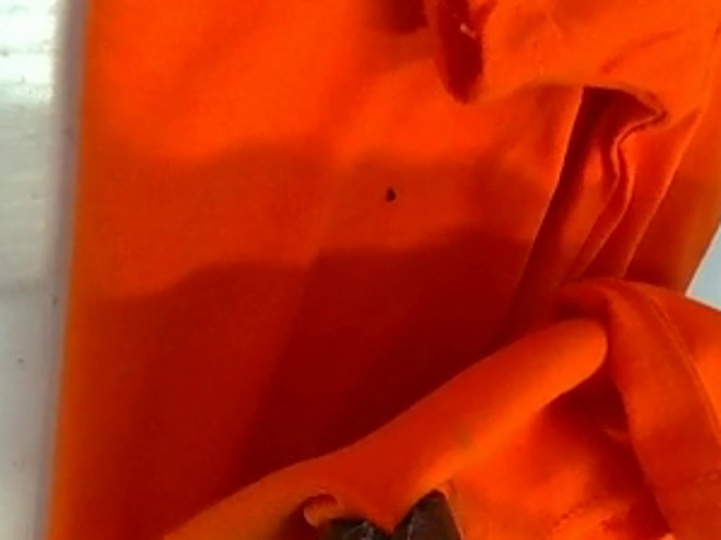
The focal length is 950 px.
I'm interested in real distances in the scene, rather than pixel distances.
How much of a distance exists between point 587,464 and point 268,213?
0.082 meters

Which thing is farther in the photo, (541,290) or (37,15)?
(541,290)

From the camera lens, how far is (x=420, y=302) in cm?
21.6

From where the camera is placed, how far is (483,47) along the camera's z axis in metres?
0.167

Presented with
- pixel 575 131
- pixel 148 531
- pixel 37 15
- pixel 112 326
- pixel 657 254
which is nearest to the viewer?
pixel 37 15

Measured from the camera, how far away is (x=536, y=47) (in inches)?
6.82

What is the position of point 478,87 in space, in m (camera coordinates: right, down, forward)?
(0.021, -0.031, 0.170)

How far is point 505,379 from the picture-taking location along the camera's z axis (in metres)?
0.168

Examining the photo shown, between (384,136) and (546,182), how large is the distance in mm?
46

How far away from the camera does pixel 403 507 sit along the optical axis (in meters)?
0.129

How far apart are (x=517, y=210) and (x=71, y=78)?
105 mm

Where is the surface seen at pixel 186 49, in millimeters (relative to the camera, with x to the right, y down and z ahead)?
(-26, -32, 149)

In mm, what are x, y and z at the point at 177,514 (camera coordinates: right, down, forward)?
(-37, 50, 192)

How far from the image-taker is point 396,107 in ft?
0.605

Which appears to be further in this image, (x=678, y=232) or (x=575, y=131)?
(x=678, y=232)

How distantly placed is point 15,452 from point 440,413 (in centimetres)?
7.6

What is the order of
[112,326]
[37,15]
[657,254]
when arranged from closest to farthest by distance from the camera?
[37,15] < [112,326] < [657,254]

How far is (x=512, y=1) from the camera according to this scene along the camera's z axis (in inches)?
6.73

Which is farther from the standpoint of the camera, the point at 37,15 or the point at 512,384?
the point at 512,384

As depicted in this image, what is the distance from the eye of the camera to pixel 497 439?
162 mm

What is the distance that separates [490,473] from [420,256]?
55mm

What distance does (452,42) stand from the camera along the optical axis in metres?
0.169

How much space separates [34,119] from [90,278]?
0.090 ft
